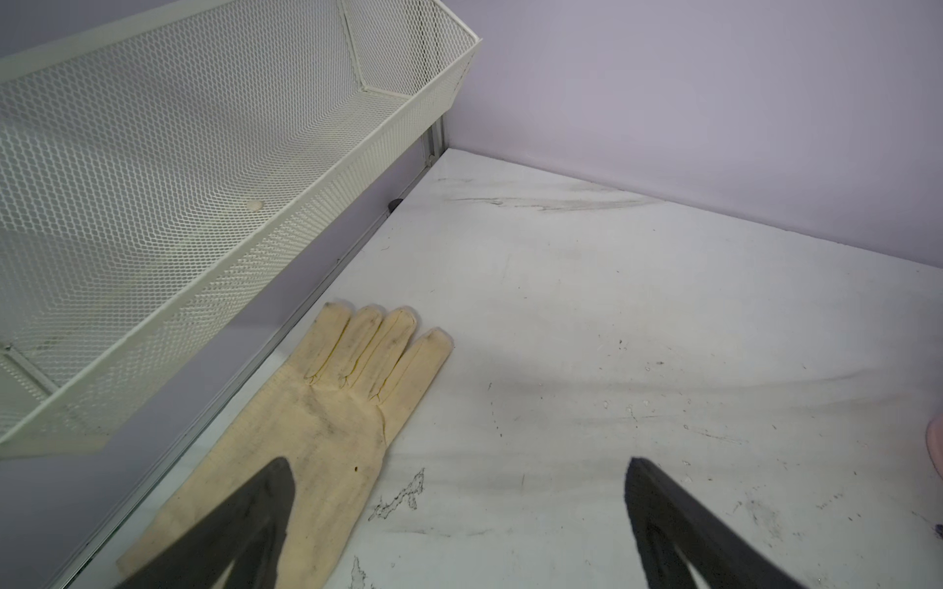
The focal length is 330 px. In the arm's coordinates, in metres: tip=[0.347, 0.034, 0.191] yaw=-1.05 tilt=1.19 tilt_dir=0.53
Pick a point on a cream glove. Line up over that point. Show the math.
Cream glove: pixel (327, 408)
Spot straight below the gripper: (467, 553)
Gap right in the picture ≈ -0.114 m
Gap up in the picture ≈ 0.092 m
Picture right, in the arm's axes = (cos(yaw), sin(yaw)) = (cos(-1.05), sin(-1.05)) = (0.498, -0.867)
Picture up, in the arm's axes = (-sin(yaw), cos(yaw)) = (0.867, 0.498)
Move = gap right × picture right + gap up × picture up = -0.114 × (0.498, -0.867) + 0.092 × (0.867, 0.498) = (0.023, 0.145) m
Goal = tip + move = (0.347, 0.034) + (0.023, 0.145) = (0.370, 0.179) m
Distance to move = √(0.023² + 0.145²) = 0.147 m
Lined up to begin with (within 0.02 m)? 0.147 ≥ 0.02, so no
